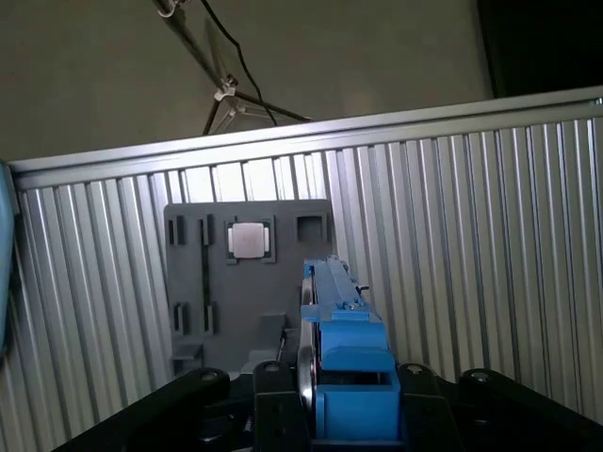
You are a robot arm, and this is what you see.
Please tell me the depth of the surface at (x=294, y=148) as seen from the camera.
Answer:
47cm, roughly.
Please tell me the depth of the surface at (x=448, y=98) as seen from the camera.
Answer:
124cm, roughly.
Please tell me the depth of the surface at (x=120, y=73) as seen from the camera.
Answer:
125cm, roughly.
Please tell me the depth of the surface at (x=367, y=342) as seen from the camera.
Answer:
11cm, roughly.
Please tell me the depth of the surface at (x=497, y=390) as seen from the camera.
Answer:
10cm, roughly.
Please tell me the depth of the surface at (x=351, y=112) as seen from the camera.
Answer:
124cm, roughly.
